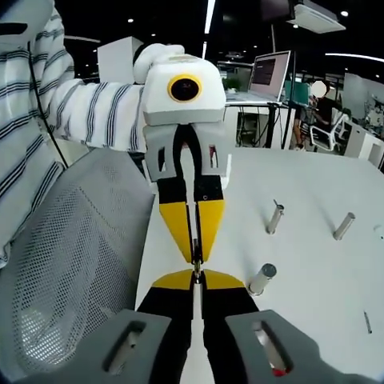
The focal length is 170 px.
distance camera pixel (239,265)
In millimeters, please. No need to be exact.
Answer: Roughly 241mm
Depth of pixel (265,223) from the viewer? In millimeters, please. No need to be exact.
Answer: Roughly 309mm
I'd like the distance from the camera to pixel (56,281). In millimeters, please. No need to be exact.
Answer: Roughly 143mm
